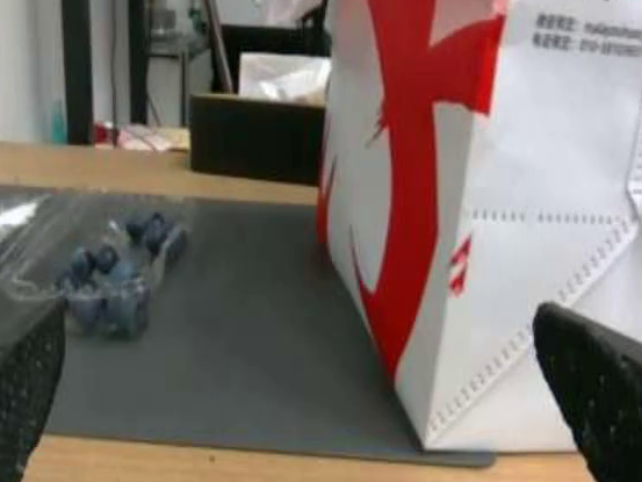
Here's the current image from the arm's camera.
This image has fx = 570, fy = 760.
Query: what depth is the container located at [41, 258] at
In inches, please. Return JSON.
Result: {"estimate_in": 17.9}
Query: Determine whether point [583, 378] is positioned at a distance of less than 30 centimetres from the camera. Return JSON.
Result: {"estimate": true}
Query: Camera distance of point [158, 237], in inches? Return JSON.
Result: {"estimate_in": 18.1}
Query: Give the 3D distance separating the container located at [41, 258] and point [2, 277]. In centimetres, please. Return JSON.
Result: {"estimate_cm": 5.6}
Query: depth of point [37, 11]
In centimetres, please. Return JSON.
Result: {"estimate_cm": 97.5}
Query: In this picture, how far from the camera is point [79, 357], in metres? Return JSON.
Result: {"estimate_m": 0.340}
